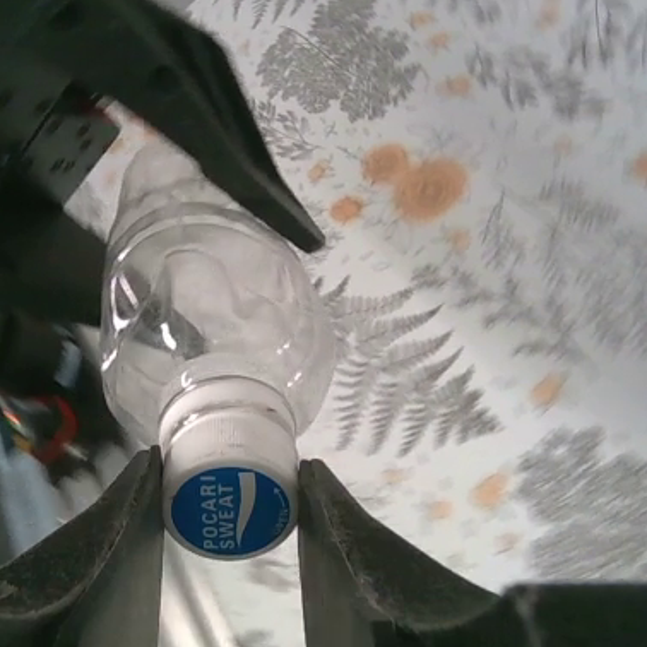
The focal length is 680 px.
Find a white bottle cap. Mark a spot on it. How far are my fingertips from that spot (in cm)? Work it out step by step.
Where the fingertips would meet: pixel (235, 470), depth: about 14.9 cm
White bottle cap: pixel (226, 430), depth: about 13.9 cm
Ahead = object depth - fingertip depth = 13.9 - 14.9 = -1.0 cm
Right of the fingertips: about -0.2 cm
Down from the fingertips: about -1.0 cm
Straight-line distance = sqrt(ahead^2 + right^2 + down^2) = sqrt((-1.0)^2 + (-0.2)^2 + (-1.0)^2) = 1.4 cm
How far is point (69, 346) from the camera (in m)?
0.537
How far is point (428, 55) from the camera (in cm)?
45.8
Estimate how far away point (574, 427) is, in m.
0.326
